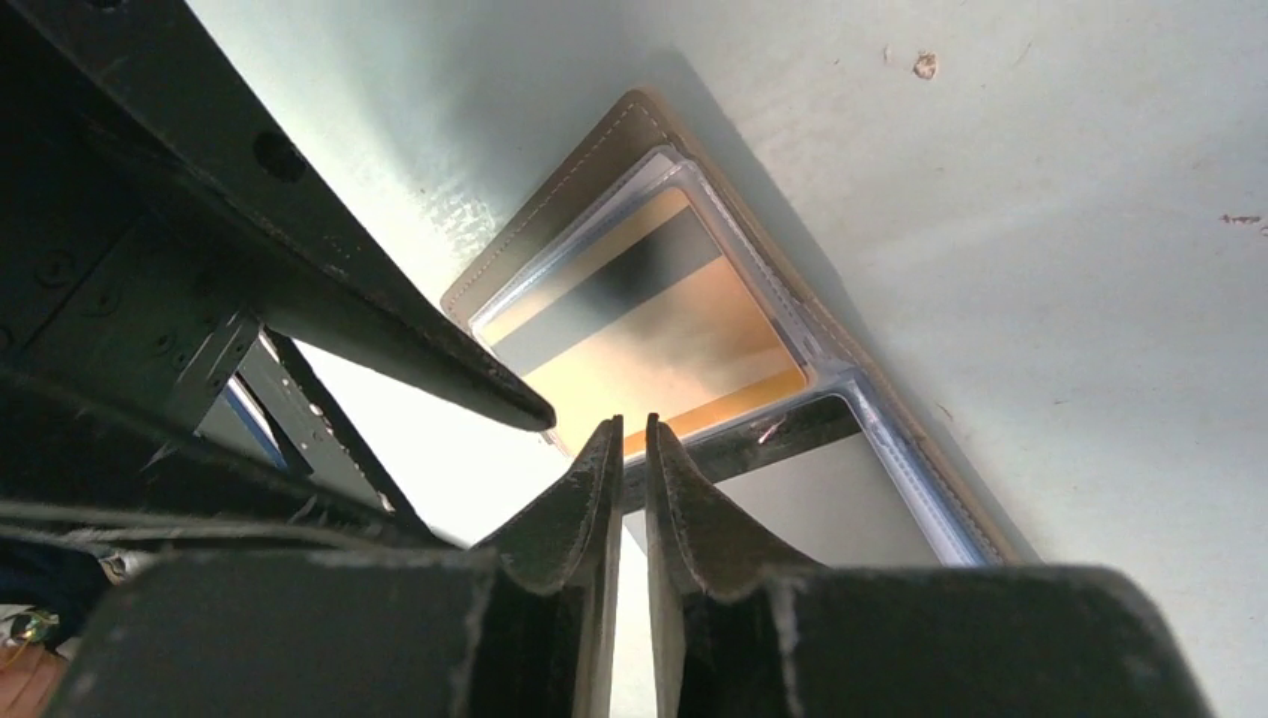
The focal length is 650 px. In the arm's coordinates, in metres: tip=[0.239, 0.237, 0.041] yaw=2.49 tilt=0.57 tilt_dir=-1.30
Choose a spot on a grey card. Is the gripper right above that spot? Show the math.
Grey card: pixel (808, 501)
Going straight down, the gripper lands at: (671, 385)
Gap right in the picture ~ 0.038 m
Gap up in the picture ~ -0.027 m
Picture right, in the arm's axes = (cos(yaw), sin(yaw)) = (cos(2.49), sin(2.49)) = (-0.795, 0.606)
Picture up, in the arm's axes = (-sin(yaw), cos(yaw)) = (-0.606, -0.795)
Move = gap right * picture right + gap up * picture up = 0.038 * (-0.795, 0.606) + (-0.027) * (-0.606, -0.795) = (-0.014, 0.044) m
New position = tip + move = (0.239, 0.237) + (-0.014, 0.044) = (0.225, 0.281) m
Distance to move = sqrt((-0.014)**2 + 0.044**2) = 0.046 m
Lined up (within 0.02 m)? 0.046 >= 0.02, so no
